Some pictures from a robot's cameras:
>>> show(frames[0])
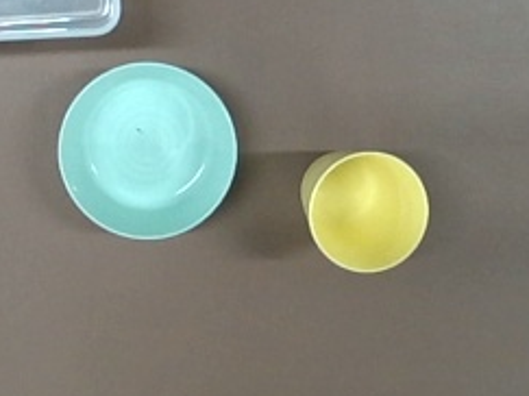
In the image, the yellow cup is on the right.
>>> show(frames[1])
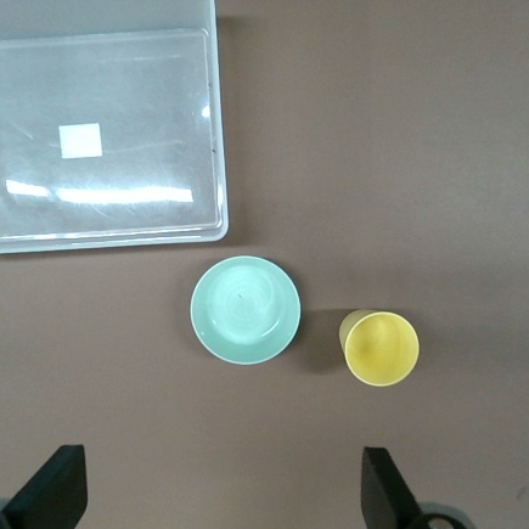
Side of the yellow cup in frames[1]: right.
